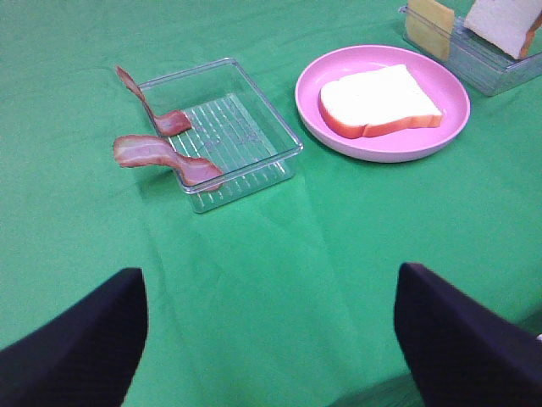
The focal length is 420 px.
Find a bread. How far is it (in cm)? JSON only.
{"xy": [378, 102], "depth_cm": 51.4}
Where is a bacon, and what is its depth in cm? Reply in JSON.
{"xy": [134, 150], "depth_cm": 40.6}
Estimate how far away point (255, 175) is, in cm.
47.0
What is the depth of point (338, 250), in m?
0.409
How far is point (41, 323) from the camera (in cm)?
36.7
